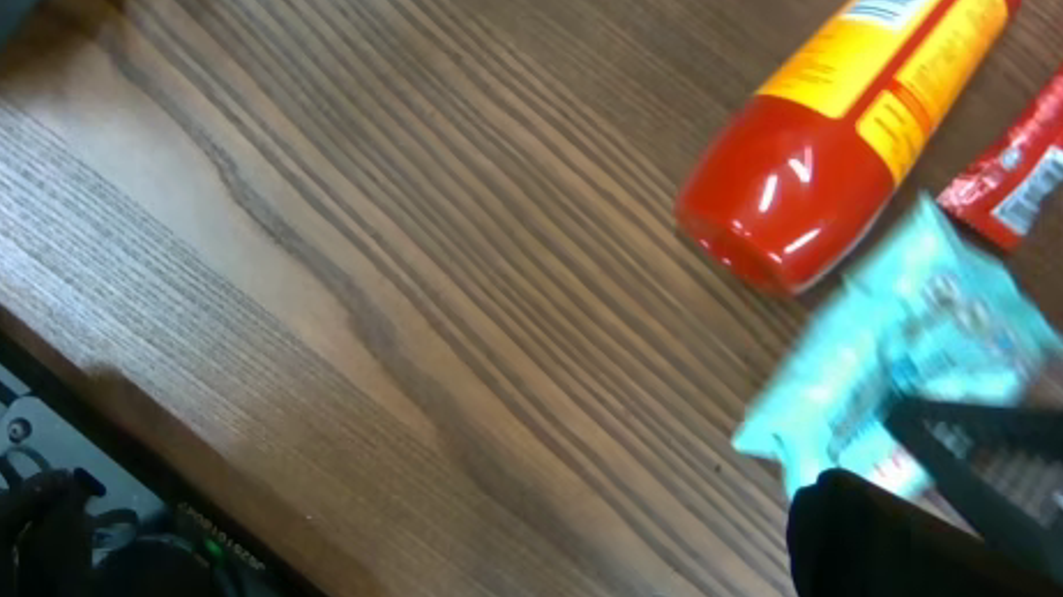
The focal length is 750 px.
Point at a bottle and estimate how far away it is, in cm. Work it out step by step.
Pixel: (805, 164)
Edges: (837, 14), (948, 108)
Size in pixels = sqrt((948 - 837)**2 + (108 - 14)**2) = 145 px
Physical size ~ 5.0 cm
Distance = focal length * physical size / size in pixels = 750 * 5.0 / 145 = 25.9 cm
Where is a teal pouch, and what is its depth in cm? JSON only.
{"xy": [935, 330], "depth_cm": 27.8}
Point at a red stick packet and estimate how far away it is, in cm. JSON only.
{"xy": [994, 197], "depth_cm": 28.9}
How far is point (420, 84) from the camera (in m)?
0.309
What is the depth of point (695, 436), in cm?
31.7
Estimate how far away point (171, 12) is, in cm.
31.2
